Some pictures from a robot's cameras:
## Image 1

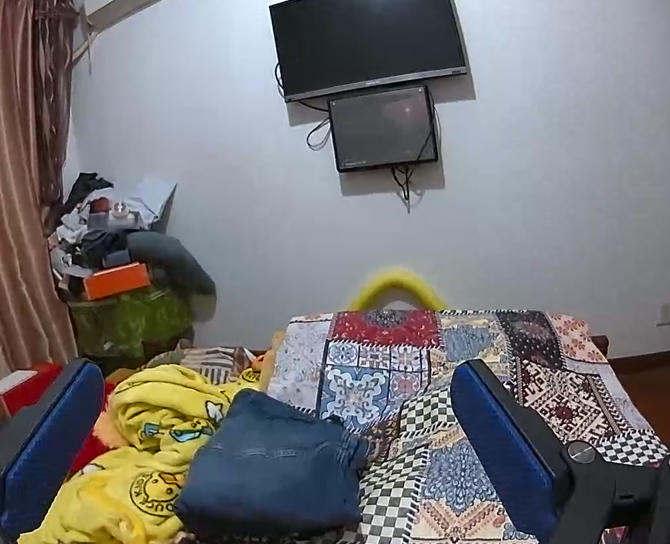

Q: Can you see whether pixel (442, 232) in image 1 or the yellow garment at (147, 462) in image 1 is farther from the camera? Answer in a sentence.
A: Between pixel (442, 232) in image 1 and the yellow garment at (147, 462) in image 1, the greater distance from the camera belongs to pixel (442, 232) in image 1.
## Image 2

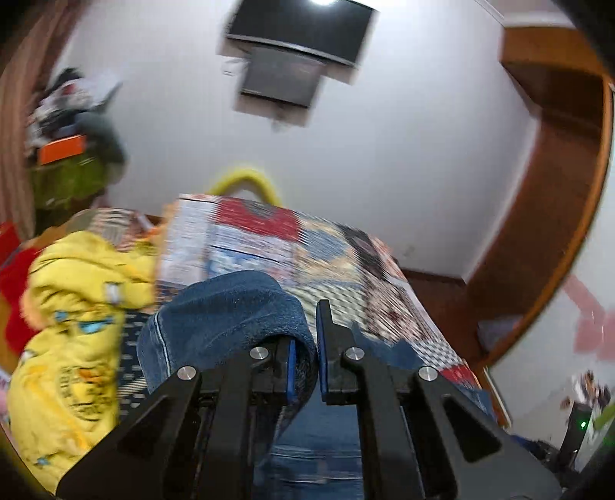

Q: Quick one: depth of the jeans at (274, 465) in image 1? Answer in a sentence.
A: From the lens, the jeans at (274, 465) in image 1 is about 0.49 m away.
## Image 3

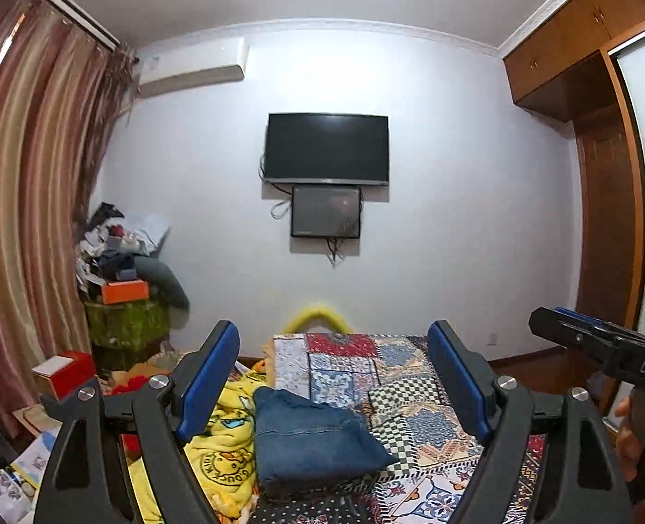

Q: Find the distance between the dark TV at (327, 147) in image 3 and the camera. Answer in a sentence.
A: The photo places the dark TV at (327, 147) in image 3 at a depth of 1.49 m.
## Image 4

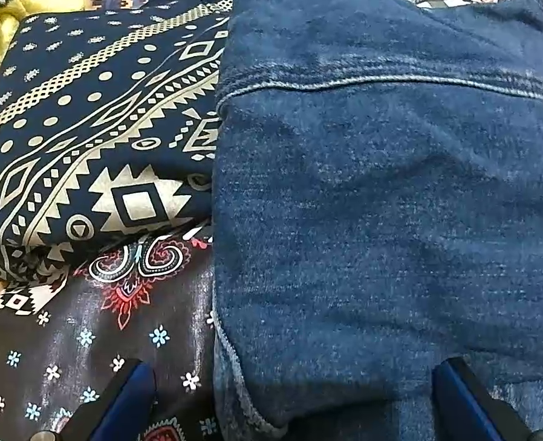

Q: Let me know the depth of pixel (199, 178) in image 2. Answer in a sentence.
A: From where the picture was taken, pixel (199, 178) in image 2 is about 1.23 m away.
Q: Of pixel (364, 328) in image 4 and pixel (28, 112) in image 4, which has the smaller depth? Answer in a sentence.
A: Of pixel (364, 328) in image 4 and pixel (28, 112) in image 4, the lower depth value goes to pixel (364, 328) in image 4.
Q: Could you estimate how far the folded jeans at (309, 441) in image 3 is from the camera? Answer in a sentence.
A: Relative to the camera, the folded jeans at (309, 441) in image 3 sits at a depth of 0.44 m.
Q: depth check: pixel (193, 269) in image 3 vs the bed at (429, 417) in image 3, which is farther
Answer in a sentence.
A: Of pixel (193, 269) in image 3 and the bed at (429, 417) in image 3, the camera is farther from pixel (193, 269) in image 3.
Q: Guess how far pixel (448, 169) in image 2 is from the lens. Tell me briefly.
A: Pixel (448, 169) in image 2 is at a depth of 1.38 m.
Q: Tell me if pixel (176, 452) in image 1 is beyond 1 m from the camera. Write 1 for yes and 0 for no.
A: 0
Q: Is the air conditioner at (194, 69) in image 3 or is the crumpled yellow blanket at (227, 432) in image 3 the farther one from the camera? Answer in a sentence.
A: Between the air conditioner at (194, 69) in image 3 and the crumpled yellow blanket at (227, 432) in image 3, the greater distance from the camera belongs to the air conditioner.
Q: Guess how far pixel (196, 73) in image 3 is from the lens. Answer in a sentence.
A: From where the picture was taken, pixel (196, 73) in image 3 is about 1.37 m away.
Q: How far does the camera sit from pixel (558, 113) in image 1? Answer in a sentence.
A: Measured from the camera, pixel (558, 113) in image 1 is 1.30 m away.
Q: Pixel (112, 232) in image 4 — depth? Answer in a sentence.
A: The photo places pixel (112, 232) in image 4 at a depth of 0.13 m.
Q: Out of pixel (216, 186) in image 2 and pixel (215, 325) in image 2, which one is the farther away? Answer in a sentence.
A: Of pixel (216, 186) in image 2 and pixel (215, 325) in image 2, the one farther from the camera is pixel (216, 186) in image 2.
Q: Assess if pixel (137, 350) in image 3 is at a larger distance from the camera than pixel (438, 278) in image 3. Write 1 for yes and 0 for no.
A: 0
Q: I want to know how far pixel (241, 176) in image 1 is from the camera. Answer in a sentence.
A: The distance from the camera to pixel (241, 176) in image 1 is 1.68 m.
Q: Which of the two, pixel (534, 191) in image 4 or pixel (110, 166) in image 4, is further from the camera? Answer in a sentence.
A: Of the two, pixel (534, 191) in image 4 and pixel (110, 166) in image 4, the farther is pixel (110, 166) in image 4.
